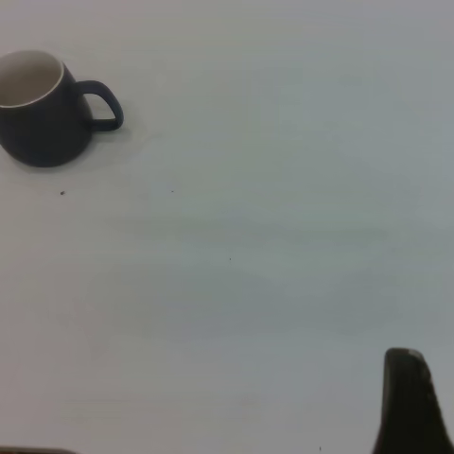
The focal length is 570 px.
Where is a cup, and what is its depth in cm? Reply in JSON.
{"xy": [47, 123], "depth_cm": 54.1}
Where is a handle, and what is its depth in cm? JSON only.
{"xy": [91, 87], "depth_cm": 56.5}
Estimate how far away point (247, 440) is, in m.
0.45
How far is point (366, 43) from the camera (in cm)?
69.4
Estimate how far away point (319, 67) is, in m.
0.67
